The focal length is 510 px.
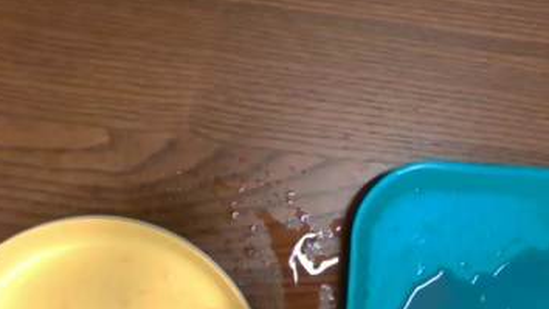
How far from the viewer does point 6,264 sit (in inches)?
10.62

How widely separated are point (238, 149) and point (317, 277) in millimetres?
90

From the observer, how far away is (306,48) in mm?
317

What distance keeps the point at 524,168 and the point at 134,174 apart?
23.3cm

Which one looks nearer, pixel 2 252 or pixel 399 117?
pixel 2 252

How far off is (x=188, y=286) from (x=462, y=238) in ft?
0.545

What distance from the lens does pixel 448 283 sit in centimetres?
29.5

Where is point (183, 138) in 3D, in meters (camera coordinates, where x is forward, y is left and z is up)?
(0.305, 0.054, 0.009)

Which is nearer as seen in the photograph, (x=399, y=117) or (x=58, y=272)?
(x=58, y=272)

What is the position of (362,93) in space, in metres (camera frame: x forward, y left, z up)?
(0.314, -0.054, 0.037)

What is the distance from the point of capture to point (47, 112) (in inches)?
12.00

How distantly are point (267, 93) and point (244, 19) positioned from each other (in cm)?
4.9

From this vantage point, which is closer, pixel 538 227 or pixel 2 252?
pixel 2 252

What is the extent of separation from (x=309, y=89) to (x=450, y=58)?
92 mm

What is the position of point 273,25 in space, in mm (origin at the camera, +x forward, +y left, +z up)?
(319, 0, 79)

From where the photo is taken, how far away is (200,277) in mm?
276

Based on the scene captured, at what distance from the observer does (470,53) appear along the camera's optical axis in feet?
1.053

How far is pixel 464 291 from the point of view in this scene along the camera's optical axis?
0.295m

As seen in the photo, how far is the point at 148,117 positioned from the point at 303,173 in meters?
0.099

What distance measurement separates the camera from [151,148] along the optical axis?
0.996 feet

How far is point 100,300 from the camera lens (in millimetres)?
281
